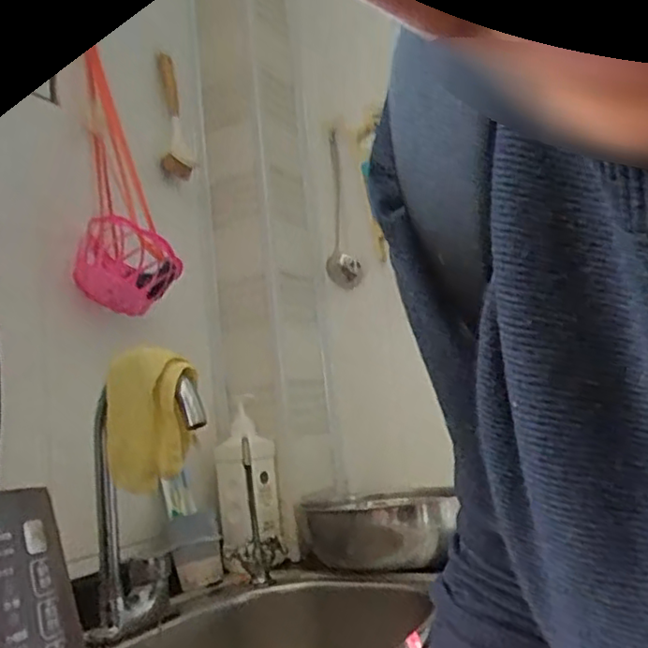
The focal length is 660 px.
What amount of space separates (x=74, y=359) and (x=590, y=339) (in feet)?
3.04

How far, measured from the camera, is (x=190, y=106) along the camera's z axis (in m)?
1.43

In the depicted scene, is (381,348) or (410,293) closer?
(410,293)

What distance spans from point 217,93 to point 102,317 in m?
0.70

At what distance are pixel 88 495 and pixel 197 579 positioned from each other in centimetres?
21.3

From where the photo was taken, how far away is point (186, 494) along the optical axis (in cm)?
105.9

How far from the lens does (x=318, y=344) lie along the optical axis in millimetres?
1316

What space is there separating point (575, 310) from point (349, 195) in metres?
1.18

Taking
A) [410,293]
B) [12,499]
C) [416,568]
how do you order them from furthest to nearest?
[416,568] → [12,499] → [410,293]

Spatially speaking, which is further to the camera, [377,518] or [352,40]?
[352,40]

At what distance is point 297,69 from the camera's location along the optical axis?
1459 millimetres

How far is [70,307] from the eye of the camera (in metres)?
1.02

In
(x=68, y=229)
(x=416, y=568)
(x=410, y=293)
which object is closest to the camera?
(x=410, y=293)

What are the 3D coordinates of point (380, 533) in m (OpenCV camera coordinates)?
(0.087, 0.323, 1.015)

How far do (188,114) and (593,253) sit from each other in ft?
4.41

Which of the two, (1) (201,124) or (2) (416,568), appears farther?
(1) (201,124)

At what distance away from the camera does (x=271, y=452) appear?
1179 millimetres

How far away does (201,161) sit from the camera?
4.611 feet

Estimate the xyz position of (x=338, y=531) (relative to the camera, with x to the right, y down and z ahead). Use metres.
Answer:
(0.023, 0.325, 1.030)

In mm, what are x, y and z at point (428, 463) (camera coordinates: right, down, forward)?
(209, 278, 1314)

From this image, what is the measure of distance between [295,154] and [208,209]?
8.63 inches

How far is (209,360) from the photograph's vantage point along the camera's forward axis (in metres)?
1.28

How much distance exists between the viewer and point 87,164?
123.6 centimetres
